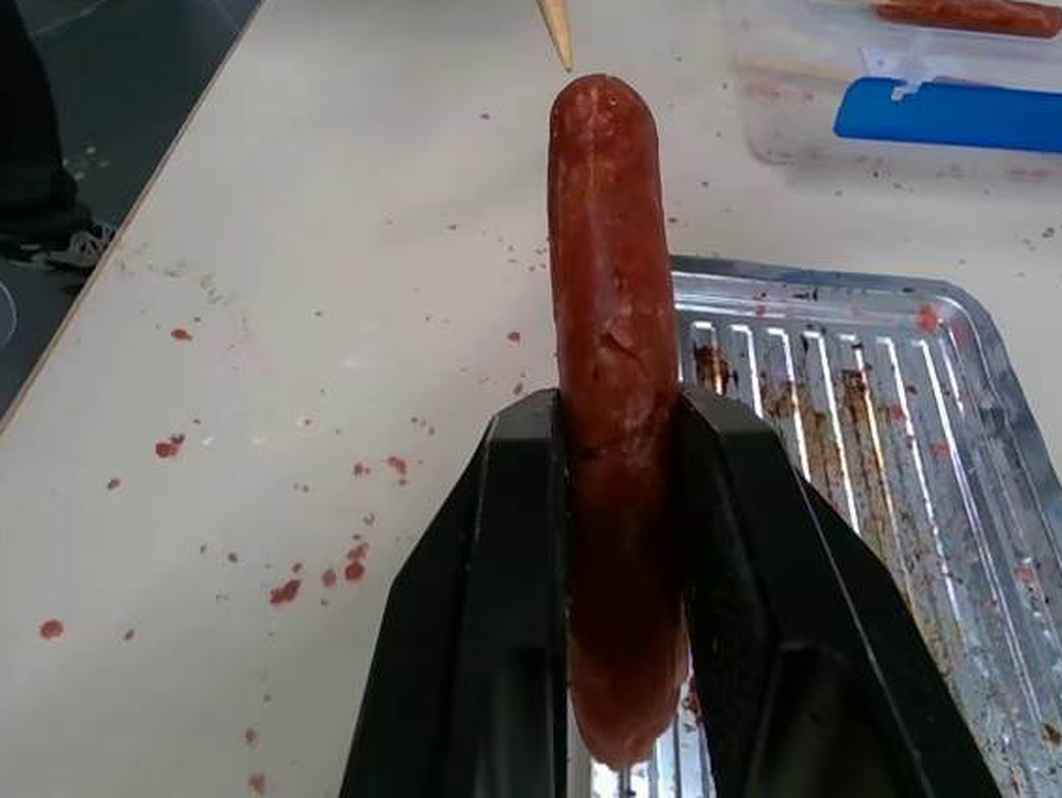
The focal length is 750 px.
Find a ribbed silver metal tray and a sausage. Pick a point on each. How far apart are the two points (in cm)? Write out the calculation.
Ribbed silver metal tray: at (884, 383), depth ≈ 23.4 cm
Sausage: at (610, 263), depth ≈ 9.3 cm
Difference across the image ≈ 9.5 cm
Depth difference = 23.4 − 9.3 = 14.1 cm
Total distance = √(difference across the image² + depth difference²) = √(9.5² + 14.1²) = 17.0 cm
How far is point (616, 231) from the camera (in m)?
0.10
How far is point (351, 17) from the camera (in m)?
0.31
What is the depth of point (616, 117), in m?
0.10
